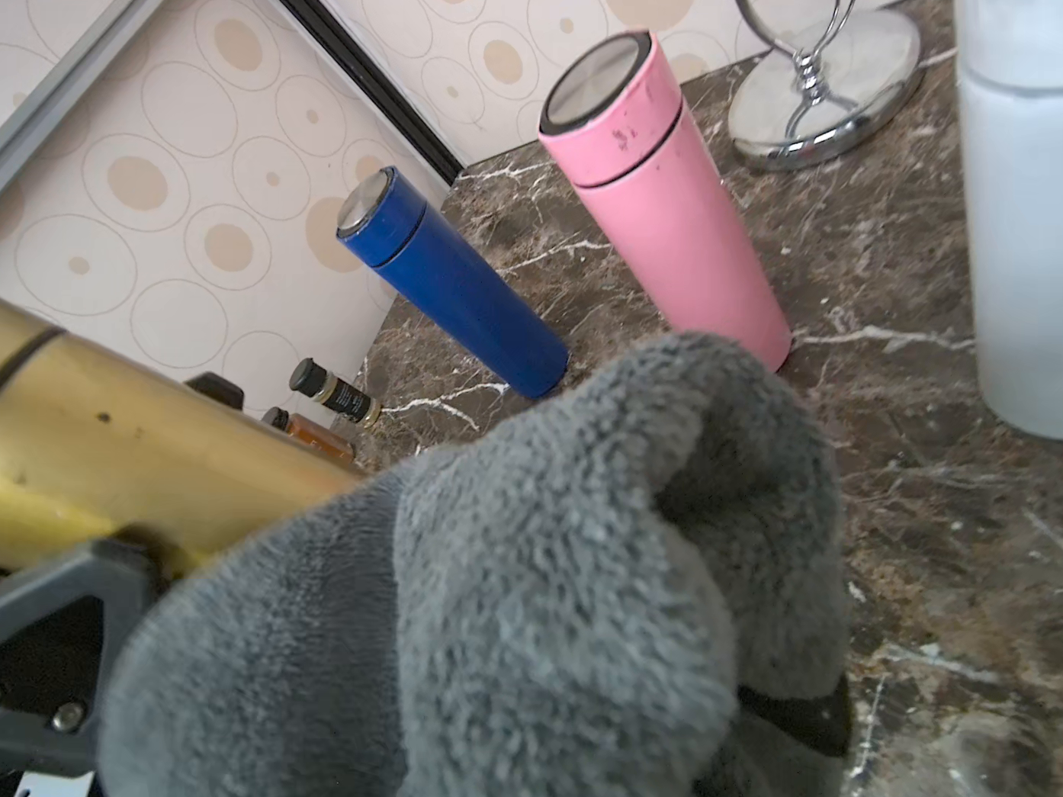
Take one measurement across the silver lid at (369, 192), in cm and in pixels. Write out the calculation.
Real size: about 5.5 cm
Edge pixels: (338, 234), (388, 168)
Size in pixels = sqrt((388 - 338)^2 + (234 - 168)^2) = 83 px
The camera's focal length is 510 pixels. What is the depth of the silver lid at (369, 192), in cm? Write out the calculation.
Depth = focal length * real size / size in pixels = 510 * 5.5 / 83 = 33.8 cm
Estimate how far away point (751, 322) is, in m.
0.315
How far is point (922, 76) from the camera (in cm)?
38.7
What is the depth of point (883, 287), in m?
0.333
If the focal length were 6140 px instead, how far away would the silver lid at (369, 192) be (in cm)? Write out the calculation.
Depth = focal length * real size / size in pixels = 6140 * 5.5 / 83 = 406.9 cm
